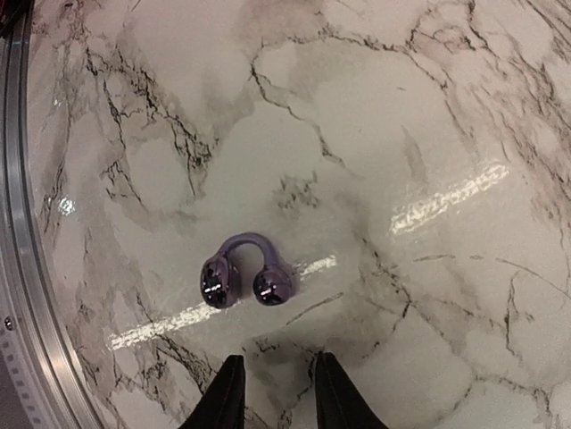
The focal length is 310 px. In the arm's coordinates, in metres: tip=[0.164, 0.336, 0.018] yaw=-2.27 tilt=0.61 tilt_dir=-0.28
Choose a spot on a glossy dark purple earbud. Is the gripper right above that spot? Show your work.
Glossy dark purple earbud: pixel (220, 281)
Going straight down, the gripper lands at: (287, 360)
Gap right in the picture ≈ -0.019 m
Gap up in the picture ≈ 0.030 m
Picture right, in the arm's axes = (cos(yaw), sin(yaw)) = (cos(-2.27), sin(-2.27)) = (-0.644, -0.765)
Picture up, in the arm's axes = (-sin(yaw), cos(yaw)) = (0.765, -0.644)
Move = gap right × picture right + gap up × picture up = -0.019 × (-0.644, -0.765) + 0.030 × (0.765, -0.644) = (0.035, -0.005) m
New position = tip + move = (0.164, 0.336) + (0.035, -0.005) = (0.199, 0.331) m
Distance to move = √(0.035² + (-0.005)²) = 0.035 m
Lined up (within 0.02 m)? 0.035 ≥ 0.02, so no
